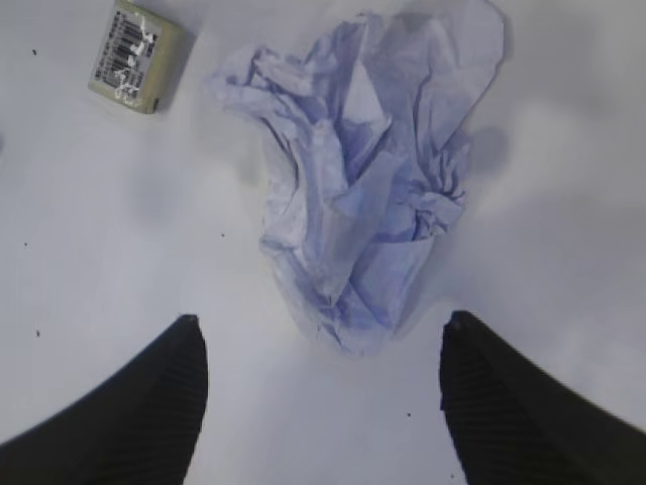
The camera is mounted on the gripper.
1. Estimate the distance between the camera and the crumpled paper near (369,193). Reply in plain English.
Measured from the camera, the crumpled paper near (369,193) is 13.3 cm away.
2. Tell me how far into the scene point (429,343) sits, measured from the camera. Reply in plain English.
The range from the camera to point (429,343) is 19.8 cm.
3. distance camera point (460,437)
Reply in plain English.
The camera is separated from point (460,437) by 10.5 cm.
